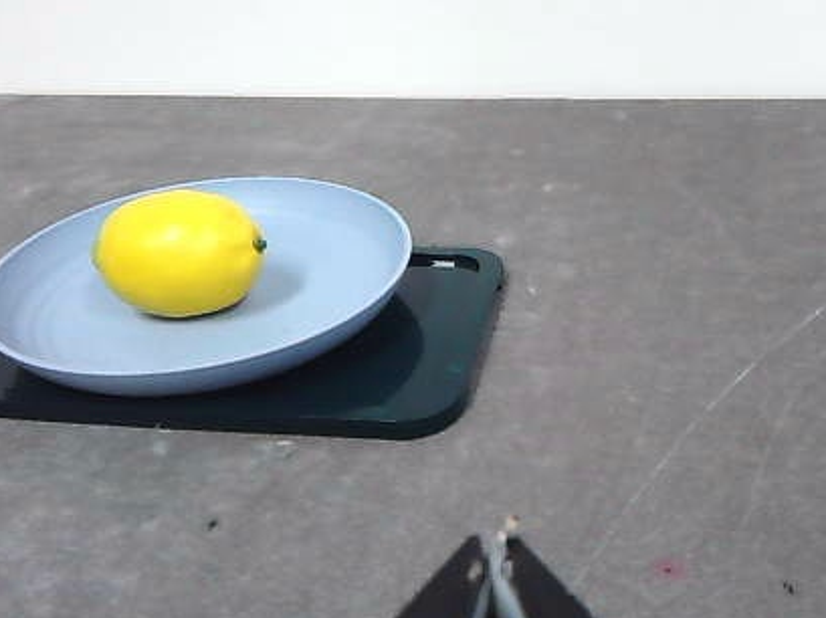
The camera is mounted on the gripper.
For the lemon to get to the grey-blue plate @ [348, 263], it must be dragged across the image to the right.
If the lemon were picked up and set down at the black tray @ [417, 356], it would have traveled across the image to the right.
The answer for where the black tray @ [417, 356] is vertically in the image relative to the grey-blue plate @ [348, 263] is down.
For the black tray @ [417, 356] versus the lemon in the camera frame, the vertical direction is down.
